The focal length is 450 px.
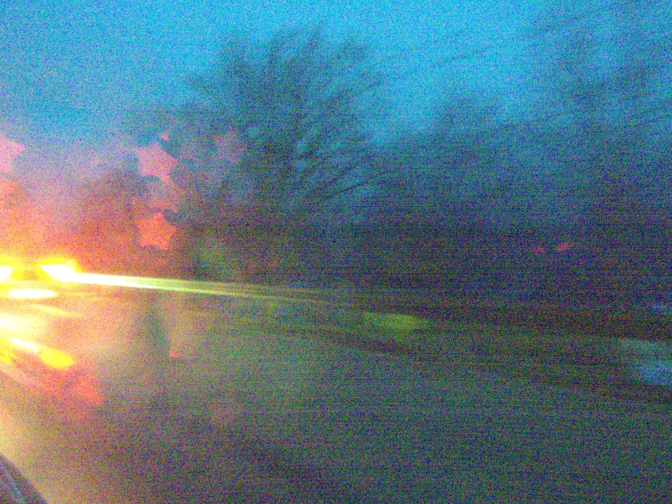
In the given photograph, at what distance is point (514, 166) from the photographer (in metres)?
21.1

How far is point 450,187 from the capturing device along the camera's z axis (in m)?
21.1

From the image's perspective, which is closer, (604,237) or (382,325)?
(604,237)

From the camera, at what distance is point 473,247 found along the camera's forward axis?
944 inches

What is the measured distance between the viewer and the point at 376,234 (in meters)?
22.2

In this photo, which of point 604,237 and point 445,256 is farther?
point 445,256

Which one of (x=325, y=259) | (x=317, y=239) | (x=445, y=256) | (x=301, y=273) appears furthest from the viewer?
(x=317, y=239)

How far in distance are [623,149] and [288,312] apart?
19657mm

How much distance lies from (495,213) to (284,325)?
15.0 meters

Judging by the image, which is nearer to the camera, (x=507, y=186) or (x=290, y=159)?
(x=507, y=186)

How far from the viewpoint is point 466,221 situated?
69.5 ft

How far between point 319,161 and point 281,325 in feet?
34.5

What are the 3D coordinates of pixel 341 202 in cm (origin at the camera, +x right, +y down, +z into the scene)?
(50, -370, 3494)

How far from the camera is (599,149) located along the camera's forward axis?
19.0 m

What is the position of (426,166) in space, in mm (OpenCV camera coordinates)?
(5038, -4578, 24619)

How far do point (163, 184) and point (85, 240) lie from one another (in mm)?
21842

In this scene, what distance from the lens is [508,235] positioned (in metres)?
19.9

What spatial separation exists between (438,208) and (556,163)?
6.26 metres

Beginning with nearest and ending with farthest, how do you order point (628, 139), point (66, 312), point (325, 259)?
point (66, 312), point (628, 139), point (325, 259)

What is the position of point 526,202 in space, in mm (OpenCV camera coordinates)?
(10017, -2513, 23151)

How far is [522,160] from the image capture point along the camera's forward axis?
21813 mm

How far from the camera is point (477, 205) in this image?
20.8 m

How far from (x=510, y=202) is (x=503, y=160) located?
2.11 meters
